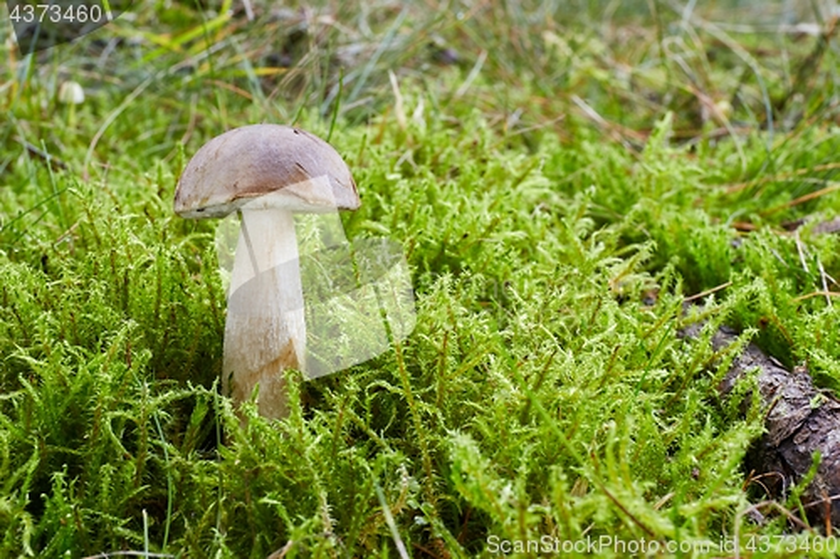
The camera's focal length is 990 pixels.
How long is the mushroom cap @ <264, 173>, measured along its longest visible side in centimeters? Reply in plain English. Answer: The physical length of the mushroom cap @ <264, 173> comes to roughly 5.4 centimeters.
What's the distance to the mushroom @ <266, 245> from the camera position in centimeters? Reply in plain English. Answer: In camera coordinates, the mushroom @ <266, 245> has a depth of 34.9 centimeters.
Tell me if the mushroom @ <266, 245> would slide into a 4.1 centimeters opening without touching the sides. Yes or no? Answer: no
